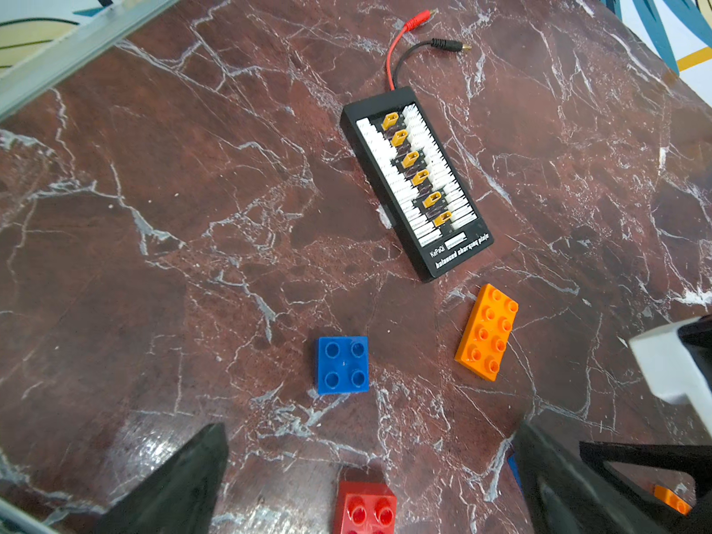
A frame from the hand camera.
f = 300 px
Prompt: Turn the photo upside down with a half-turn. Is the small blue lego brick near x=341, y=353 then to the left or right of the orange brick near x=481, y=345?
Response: right

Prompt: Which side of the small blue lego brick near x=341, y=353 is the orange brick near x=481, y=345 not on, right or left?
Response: left

